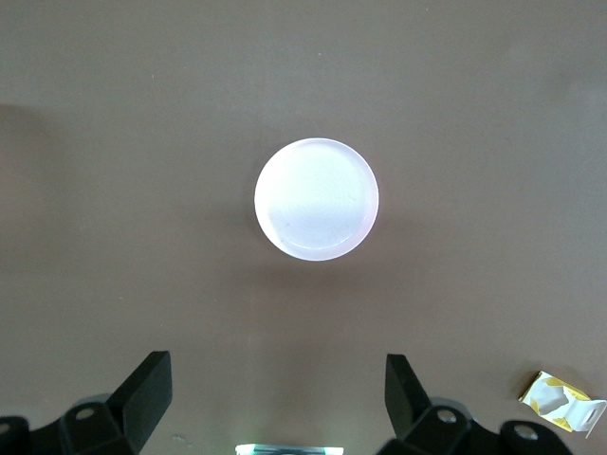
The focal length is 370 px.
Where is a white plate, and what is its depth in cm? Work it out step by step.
Location: (317, 196)
Opposite edges: (254, 199), (377, 199)
Span in pixels = 377 − 254 = 123 px
Physical span ≈ 18.5 cm
Depth = focal length × physical span / span in pixels = 370 × 18.5 / 123 = 55.7 cm
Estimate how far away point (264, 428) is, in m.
0.660
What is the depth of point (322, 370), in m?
0.633
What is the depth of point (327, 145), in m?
0.539
